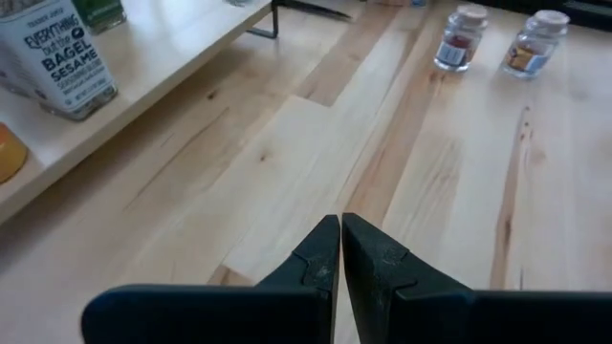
From the look of it, the surface at (79, 56) is 20.3 cm from the camera.
The surface at (235, 136) is at a depth of 27.8 cm.
The surface at (307, 122) sits 29.2 cm from the camera.
The depth at the surface at (97, 251) is 20.8 cm.
In this image, the depth of the surface at (267, 266) is roughly 20.5 cm.
Along the camera's viewing axis, the surface at (372, 288) is 7.0 cm out.
